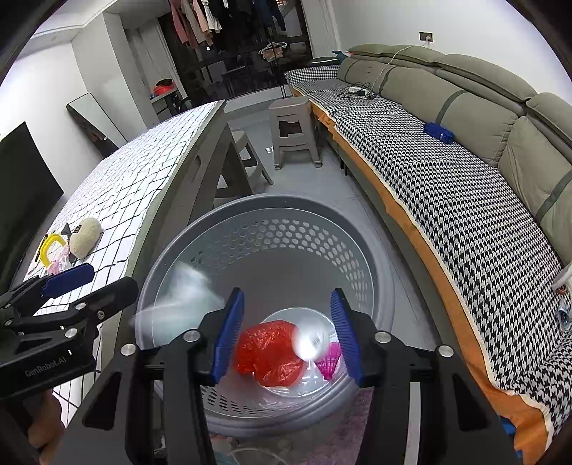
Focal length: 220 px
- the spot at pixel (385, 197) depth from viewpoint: 75.1 cm
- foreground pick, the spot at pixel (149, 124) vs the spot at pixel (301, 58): the spot at pixel (149, 124)
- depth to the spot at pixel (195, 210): 42.7 cm
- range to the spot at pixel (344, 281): 27.5 cm
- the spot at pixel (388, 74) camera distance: 121.3 cm
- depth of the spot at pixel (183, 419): 3.9 cm
